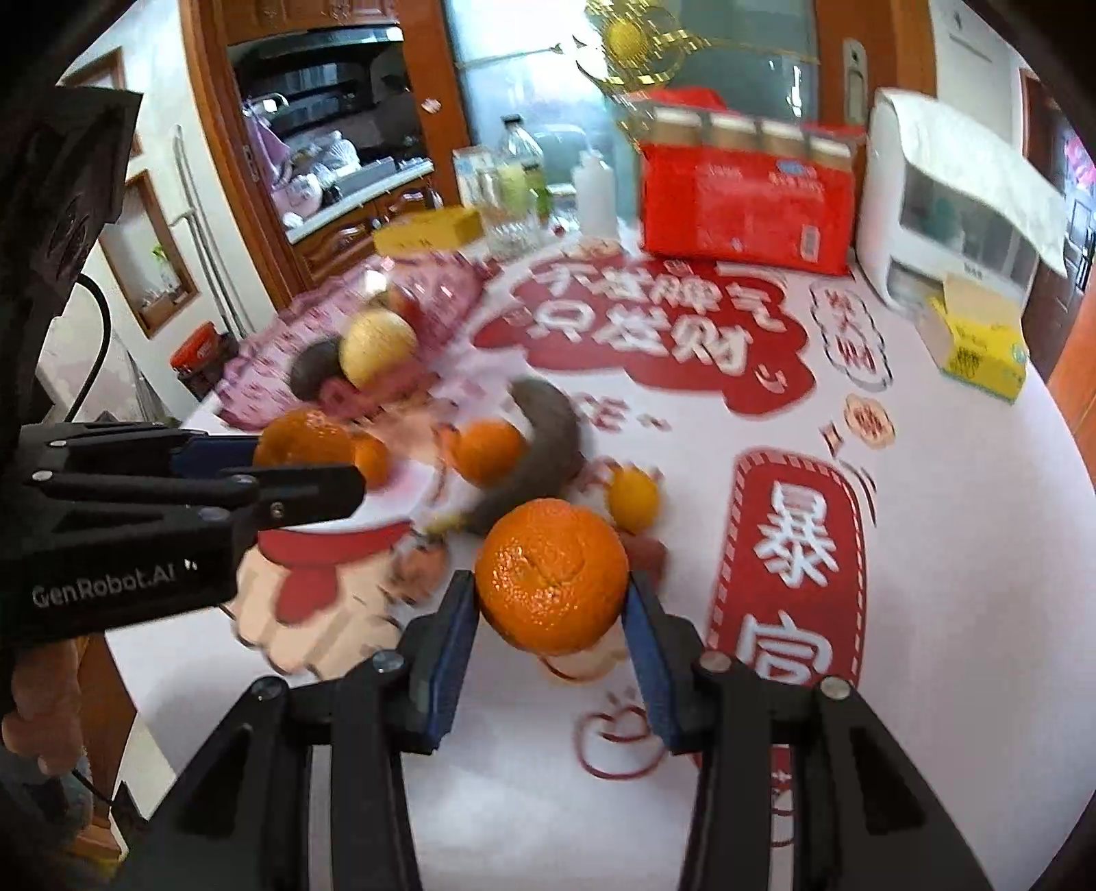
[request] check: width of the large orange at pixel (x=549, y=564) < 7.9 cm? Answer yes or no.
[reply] Yes
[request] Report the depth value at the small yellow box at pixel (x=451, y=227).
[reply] Roughly 55.3 cm
